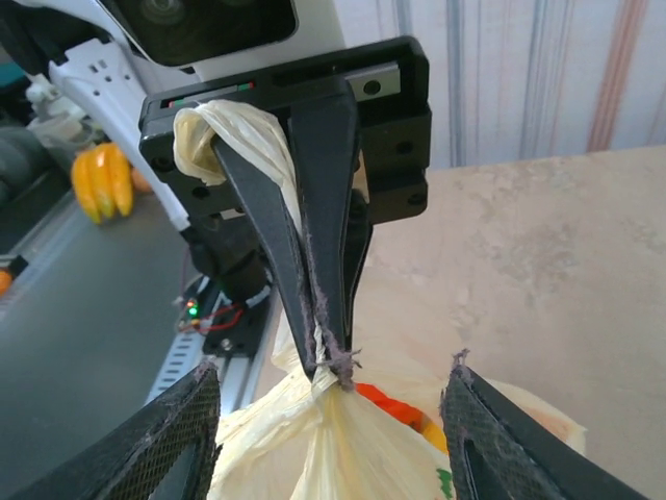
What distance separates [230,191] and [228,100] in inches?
1.80

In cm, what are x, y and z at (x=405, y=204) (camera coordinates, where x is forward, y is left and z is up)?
(17.0, -3.1, 1.8)

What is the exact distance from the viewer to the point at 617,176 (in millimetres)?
562

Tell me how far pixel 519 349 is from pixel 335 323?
367 mm

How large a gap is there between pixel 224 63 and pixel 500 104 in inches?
24.64

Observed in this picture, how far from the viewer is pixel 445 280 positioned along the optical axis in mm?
497

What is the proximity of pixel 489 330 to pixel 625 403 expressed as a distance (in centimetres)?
12.9

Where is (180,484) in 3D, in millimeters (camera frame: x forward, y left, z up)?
(80, 30, -47)

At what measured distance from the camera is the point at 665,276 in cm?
43.4

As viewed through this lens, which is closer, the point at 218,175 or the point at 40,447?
the point at 218,175

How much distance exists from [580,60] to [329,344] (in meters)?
0.68

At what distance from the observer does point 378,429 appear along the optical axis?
124 millimetres

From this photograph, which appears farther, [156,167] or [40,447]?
[40,447]

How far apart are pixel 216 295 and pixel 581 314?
442mm

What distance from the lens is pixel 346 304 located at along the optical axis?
116 mm

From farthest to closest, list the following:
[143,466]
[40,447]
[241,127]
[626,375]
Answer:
[40,447] → [626,375] → [241,127] → [143,466]

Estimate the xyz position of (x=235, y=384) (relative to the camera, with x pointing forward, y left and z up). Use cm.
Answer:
(45.7, 10.6, -15.4)

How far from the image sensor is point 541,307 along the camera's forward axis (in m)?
0.44

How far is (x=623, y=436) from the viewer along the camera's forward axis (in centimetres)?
33.6

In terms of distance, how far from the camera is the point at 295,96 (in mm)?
129

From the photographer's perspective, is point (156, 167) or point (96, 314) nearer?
point (156, 167)

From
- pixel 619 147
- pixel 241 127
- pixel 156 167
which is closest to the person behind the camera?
pixel 241 127

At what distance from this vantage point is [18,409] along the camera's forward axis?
499 mm
